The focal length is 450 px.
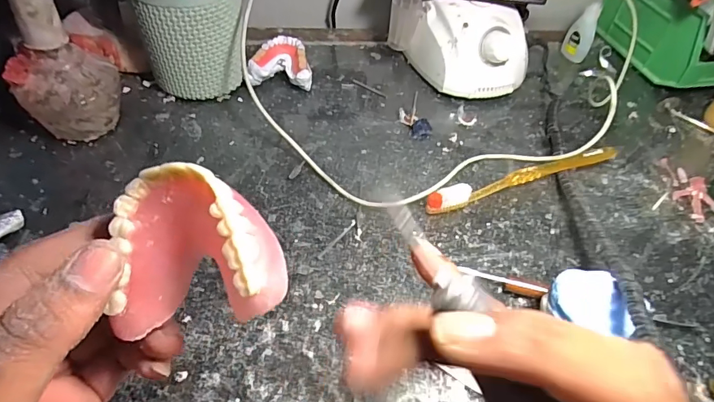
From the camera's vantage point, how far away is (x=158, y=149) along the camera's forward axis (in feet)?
1.243

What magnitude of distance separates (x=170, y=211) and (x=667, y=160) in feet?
1.491

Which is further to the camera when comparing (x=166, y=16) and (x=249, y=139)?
(x=249, y=139)

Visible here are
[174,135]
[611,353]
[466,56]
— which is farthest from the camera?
[466,56]

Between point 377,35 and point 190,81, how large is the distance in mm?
243

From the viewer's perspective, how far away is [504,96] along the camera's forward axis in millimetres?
472

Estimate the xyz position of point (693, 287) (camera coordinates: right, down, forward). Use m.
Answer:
(0.250, 0.064, 0.331)

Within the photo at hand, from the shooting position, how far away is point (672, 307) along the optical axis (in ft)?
1.044

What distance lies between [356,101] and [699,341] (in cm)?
33.7

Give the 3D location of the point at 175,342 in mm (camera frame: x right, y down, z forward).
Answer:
(-66, 51, 162)

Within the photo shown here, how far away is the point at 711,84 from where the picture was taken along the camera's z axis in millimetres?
484

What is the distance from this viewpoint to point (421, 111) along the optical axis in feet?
1.455

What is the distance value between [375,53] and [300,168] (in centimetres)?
20.6

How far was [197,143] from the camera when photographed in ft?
1.279

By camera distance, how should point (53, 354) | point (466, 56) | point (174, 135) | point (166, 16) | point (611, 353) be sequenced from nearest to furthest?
point (611, 353)
point (53, 354)
point (166, 16)
point (174, 135)
point (466, 56)

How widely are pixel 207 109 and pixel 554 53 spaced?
42.3cm

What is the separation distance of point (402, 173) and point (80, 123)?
27.0cm

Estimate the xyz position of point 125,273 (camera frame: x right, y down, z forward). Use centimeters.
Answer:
(-7.7, 2.4, 14.9)

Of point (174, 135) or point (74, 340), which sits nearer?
point (74, 340)

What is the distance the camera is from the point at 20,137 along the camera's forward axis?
37.3 cm

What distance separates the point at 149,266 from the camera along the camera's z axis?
0.502 ft

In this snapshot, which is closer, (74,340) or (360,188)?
(74,340)

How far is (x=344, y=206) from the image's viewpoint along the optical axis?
1.164ft
